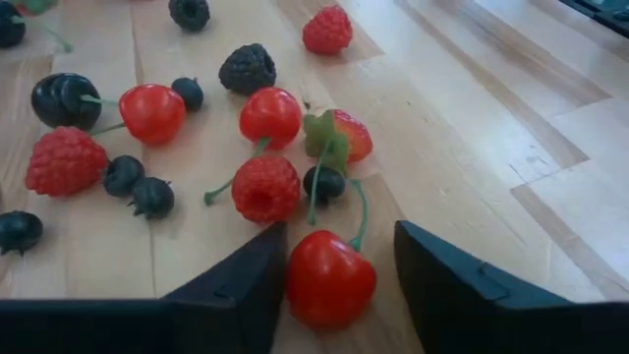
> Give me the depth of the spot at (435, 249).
approx. 8.2 cm
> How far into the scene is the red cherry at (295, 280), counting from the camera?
approx. 8.6 cm
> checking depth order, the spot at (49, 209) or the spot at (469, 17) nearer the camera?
the spot at (49, 209)
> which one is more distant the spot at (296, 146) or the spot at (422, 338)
the spot at (296, 146)
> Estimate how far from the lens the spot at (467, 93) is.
approx. 15.7 cm
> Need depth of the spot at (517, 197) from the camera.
approx. 12.1 cm
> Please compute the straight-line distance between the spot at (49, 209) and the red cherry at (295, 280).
approx. 10.3 cm
